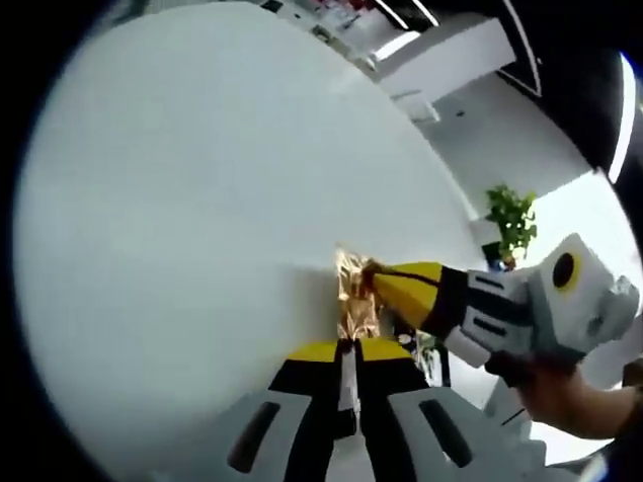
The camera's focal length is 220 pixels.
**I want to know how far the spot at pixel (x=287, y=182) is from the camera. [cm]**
about 15.7 cm

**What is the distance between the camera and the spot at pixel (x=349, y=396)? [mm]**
about 111 mm

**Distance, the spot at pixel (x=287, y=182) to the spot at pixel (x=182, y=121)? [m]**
about 0.097 m

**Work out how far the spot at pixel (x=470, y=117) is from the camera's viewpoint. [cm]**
about 208.2 cm

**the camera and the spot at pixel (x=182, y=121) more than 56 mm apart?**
yep

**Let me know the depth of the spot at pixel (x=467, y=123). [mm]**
about 2125 mm

